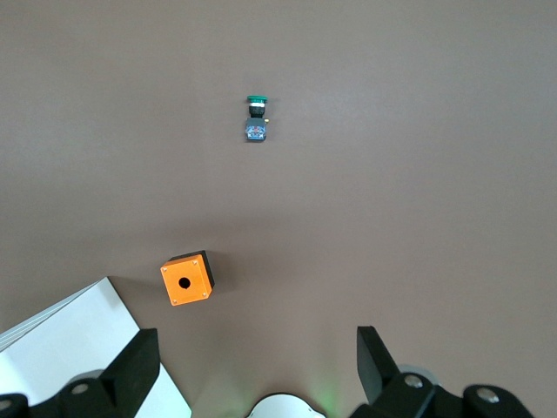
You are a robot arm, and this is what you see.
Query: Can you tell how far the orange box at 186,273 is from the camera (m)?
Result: It's roughly 0.619 meters from the lens.
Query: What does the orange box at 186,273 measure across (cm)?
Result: 8.4 centimeters
